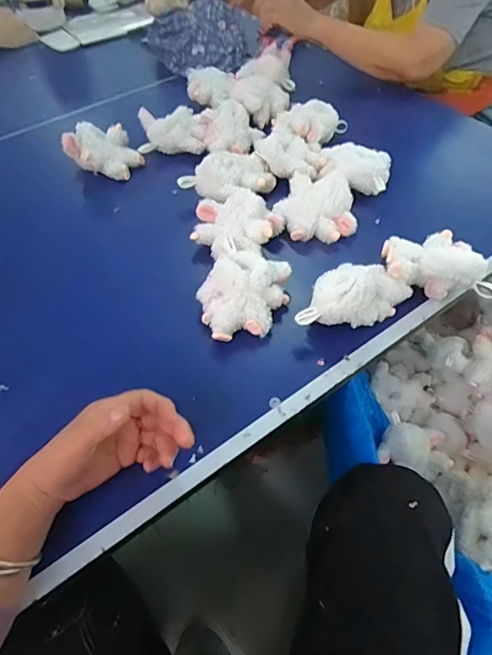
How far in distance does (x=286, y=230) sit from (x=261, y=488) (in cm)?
60.6

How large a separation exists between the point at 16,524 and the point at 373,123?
2.805 feet

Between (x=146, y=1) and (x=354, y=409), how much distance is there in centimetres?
117.8

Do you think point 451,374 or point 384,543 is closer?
point 384,543

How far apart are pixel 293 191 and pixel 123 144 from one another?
1.025ft

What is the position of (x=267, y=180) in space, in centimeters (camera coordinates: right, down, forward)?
(3.3, -22.2, 67.2)

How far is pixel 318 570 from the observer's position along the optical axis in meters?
0.503

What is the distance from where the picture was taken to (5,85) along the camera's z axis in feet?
3.222

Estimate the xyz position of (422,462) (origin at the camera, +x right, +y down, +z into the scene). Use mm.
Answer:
(291, 222, 728)

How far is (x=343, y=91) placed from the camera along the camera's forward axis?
35.33 inches

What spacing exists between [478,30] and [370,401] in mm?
803

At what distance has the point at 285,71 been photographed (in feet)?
2.829

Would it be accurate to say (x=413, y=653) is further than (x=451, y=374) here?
No

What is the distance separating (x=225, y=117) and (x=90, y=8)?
758 mm

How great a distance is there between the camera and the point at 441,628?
0.421 metres

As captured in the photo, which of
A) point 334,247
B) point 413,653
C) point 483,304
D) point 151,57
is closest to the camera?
point 413,653

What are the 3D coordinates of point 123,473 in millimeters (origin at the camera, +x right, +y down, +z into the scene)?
(-120, 144, 436)

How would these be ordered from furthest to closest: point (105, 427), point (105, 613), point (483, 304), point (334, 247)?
point (483, 304) > point (334, 247) > point (105, 613) > point (105, 427)

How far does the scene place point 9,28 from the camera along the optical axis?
1.183m

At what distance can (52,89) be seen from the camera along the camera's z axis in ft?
3.197

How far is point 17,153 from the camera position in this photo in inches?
30.89

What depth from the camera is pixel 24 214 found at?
0.712 meters

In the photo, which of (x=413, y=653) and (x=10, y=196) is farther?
(x=10, y=196)
